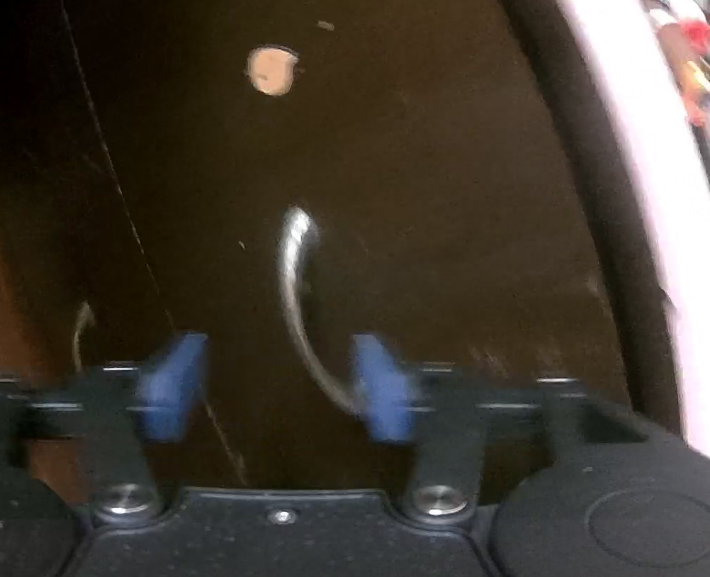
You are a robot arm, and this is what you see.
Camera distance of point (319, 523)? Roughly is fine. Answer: approximately 6 cm
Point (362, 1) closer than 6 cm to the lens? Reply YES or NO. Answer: NO
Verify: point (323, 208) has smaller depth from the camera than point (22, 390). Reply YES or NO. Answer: NO
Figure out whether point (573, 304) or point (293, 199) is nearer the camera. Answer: point (573, 304)
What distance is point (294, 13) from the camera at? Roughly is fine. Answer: approximately 14 cm
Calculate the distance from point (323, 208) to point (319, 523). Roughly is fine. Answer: approximately 11 cm
